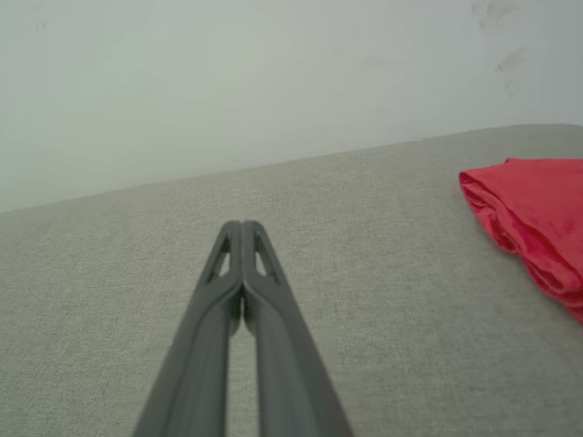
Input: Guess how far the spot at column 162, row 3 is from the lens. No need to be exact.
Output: 529 millimetres
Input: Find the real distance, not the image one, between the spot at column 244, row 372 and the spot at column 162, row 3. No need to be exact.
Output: 577 millimetres
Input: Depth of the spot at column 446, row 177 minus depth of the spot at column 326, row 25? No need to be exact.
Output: -194 millimetres
